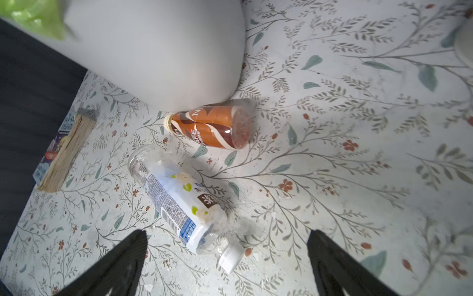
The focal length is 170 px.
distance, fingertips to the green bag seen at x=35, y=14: 21.2 centimeters.
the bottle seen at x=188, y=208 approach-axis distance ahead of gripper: 8.5 centimeters.
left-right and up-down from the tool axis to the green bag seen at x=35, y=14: Left by 14.9 centimeters, up by 11.4 centimeters.
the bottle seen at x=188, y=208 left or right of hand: Left.
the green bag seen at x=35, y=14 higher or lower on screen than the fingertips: Higher.
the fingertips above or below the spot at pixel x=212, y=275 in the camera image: Above.
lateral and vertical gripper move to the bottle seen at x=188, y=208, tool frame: Left by 4.6 centimeters, down by 6.6 centimeters.
